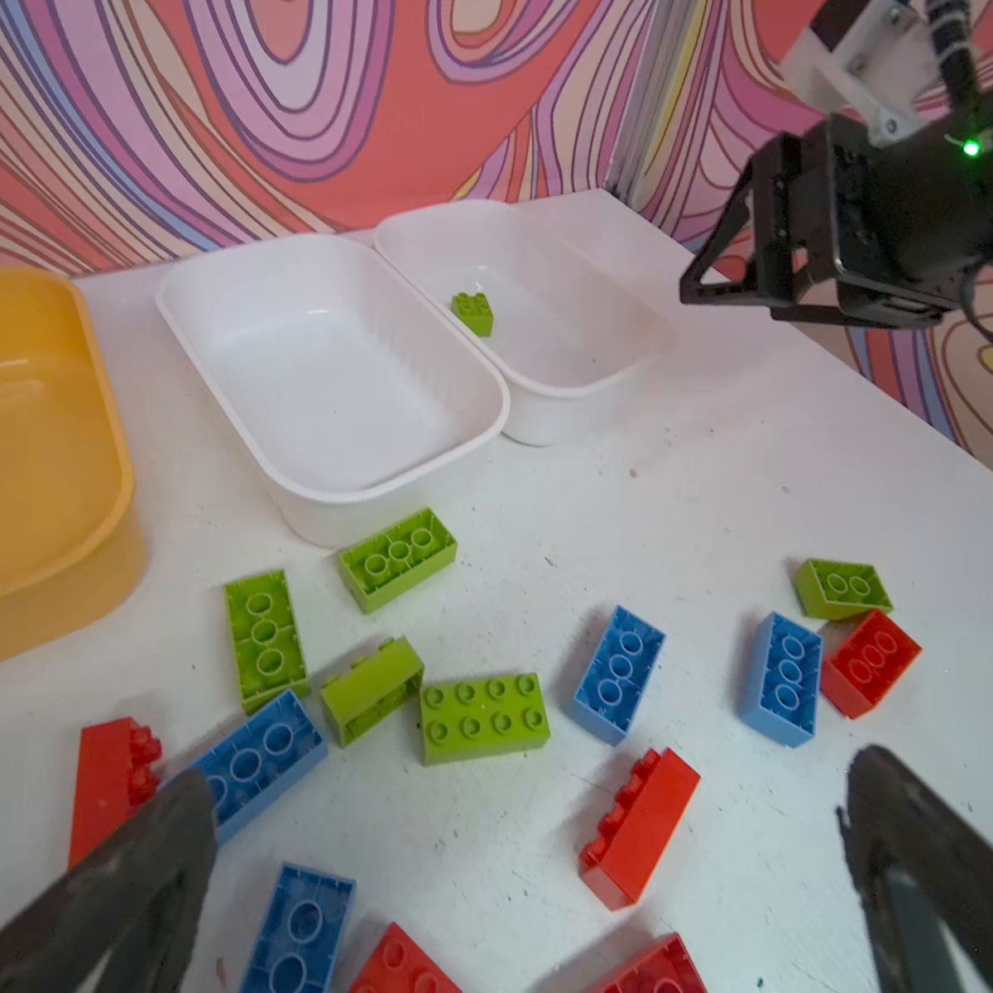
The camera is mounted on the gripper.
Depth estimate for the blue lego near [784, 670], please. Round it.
Around 33 centimeters
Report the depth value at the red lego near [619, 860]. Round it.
Around 24 centimeters
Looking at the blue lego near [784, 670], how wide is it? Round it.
Around 4 centimeters
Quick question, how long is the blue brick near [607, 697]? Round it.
Around 7 centimeters
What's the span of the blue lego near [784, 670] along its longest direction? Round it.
Around 7 centimeters
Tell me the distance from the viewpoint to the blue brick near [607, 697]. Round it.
Around 30 centimeters
